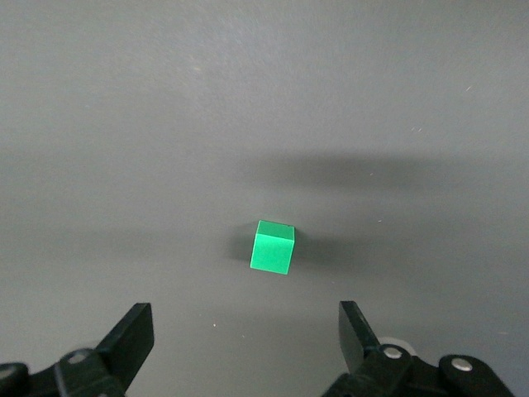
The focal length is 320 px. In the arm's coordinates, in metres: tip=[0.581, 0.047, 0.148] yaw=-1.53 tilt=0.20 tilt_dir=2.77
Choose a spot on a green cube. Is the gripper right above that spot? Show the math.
Green cube: pixel (274, 237)
Spot straight below the gripper: (266, 236)
Gap right in the picture ~ 0.007 m
Gap up in the picture ~ -0.001 m
Picture right, in the arm's axes = (cos(yaw), sin(yaw)) = (cos(-1.53), sin(-1.53)) = (0.041, -0.999)
Picture up, in the arm's axes = (-sin(yaw), cos(yaw)) = (0.999, 0.041)
Move = gap right * picture right + gap up * picture up = 0.007 * (0.041, -0.999) + (-0.001) * (0.999, 0.041) = (-0.001, -0.007) m
Goal = tip + move = (0.581, 0.047) + (-0.001, -0.007) = (0.580, 0.040) m
Distance to move = sqrt((-0.001)**2 + (-0.007)**2) = 0.007 m
Lined up (within 0.02 m)? 0.007 < 0.02, so yes
